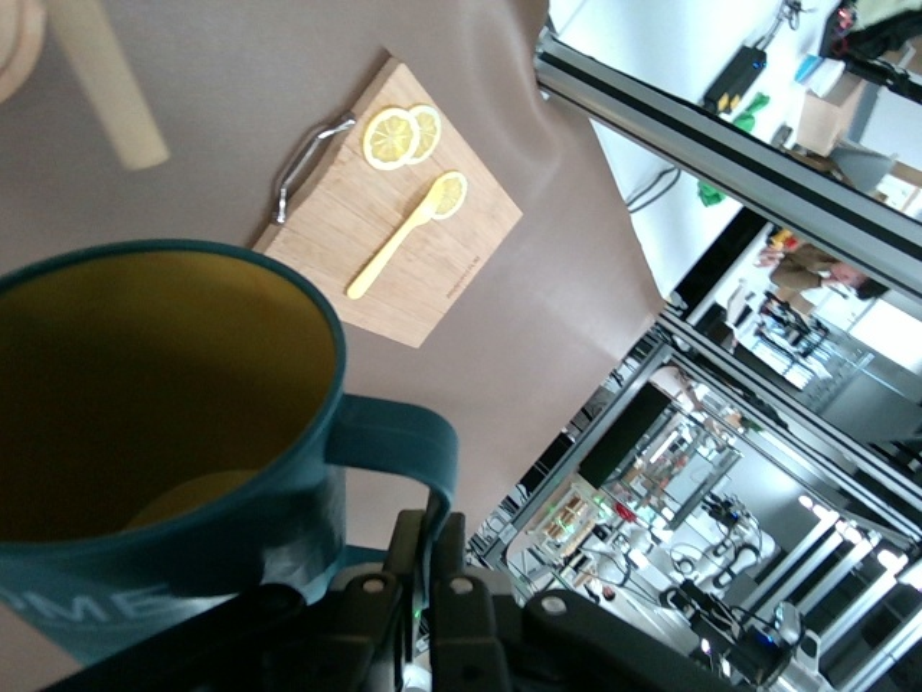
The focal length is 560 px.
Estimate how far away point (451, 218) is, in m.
0.656
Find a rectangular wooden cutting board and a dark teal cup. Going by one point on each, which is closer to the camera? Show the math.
Rectangular wooden cutting board: at (350, 205), depth ≈ 53.3 cm
Dark teal cup: at (180, 426), depth ≈ 17.3 cm
Comparison: 17.3 < 53.3
Closer: dark teal cup
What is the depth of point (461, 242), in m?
0.702
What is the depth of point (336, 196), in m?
0.514
